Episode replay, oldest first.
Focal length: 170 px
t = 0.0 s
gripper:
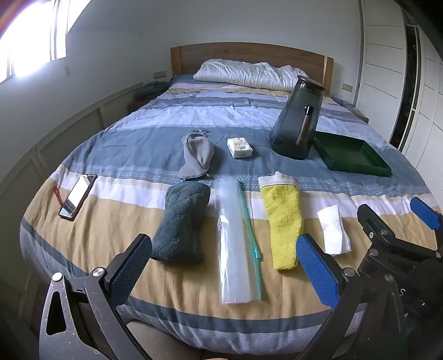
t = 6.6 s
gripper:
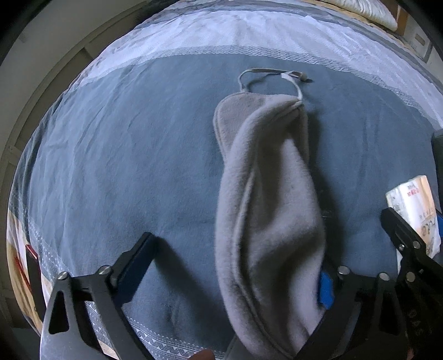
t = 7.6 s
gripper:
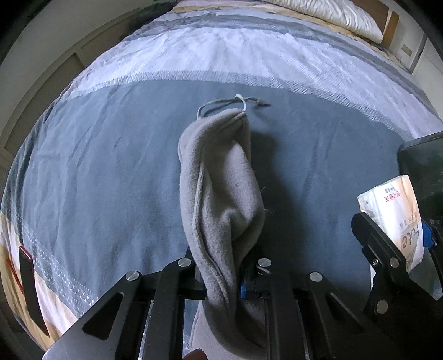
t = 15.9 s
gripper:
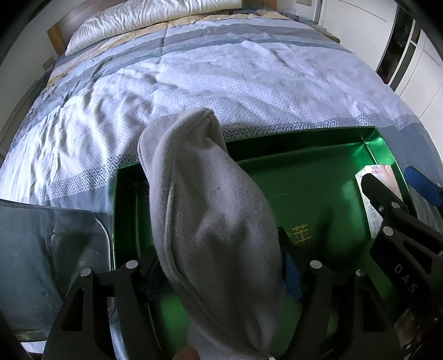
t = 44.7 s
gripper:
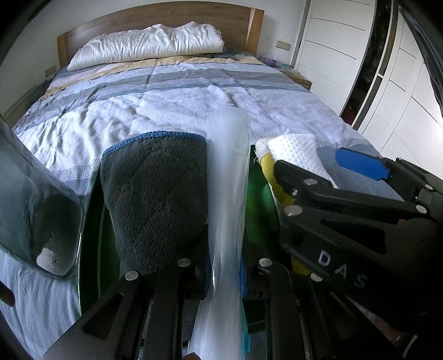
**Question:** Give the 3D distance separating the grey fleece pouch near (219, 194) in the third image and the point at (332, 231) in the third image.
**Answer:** 106 mm

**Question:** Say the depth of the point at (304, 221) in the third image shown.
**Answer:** 127 mm

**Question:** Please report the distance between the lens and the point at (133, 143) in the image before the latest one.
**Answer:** 171 mm

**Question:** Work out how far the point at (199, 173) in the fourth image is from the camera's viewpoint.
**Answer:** 94 mm

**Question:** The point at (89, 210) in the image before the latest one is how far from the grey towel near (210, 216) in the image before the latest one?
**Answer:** 156 mm

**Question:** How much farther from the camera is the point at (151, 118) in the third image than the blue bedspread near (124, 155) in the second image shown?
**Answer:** 48 mm

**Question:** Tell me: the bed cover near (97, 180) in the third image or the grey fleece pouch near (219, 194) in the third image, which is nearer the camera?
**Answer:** the grey fleece pouch

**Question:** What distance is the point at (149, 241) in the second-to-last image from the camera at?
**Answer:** 134 mm

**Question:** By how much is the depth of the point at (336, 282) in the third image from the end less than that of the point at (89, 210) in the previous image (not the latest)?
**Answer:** 43 mm

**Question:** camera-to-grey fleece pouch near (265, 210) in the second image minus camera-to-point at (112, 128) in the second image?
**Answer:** -64 mm

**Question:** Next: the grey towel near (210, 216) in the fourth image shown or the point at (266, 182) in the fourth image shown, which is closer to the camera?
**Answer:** the grey towel near (210, 216) in the fourth image shown

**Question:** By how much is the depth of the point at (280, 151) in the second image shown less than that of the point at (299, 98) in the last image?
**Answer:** 401 mm

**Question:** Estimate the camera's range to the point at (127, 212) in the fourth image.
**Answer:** 132 mm

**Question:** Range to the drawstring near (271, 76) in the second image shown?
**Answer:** 135 mm

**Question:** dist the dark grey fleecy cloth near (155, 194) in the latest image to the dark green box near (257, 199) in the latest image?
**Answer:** 145 mm

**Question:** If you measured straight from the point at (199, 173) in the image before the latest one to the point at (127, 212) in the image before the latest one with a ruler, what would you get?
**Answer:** 85 mm

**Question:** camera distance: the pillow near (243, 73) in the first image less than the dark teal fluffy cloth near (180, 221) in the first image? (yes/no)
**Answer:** no

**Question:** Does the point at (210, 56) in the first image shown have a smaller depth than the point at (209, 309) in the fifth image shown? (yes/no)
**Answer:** no

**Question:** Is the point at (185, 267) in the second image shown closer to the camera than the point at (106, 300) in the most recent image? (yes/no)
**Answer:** no

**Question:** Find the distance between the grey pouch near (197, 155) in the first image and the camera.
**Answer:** 427 mm

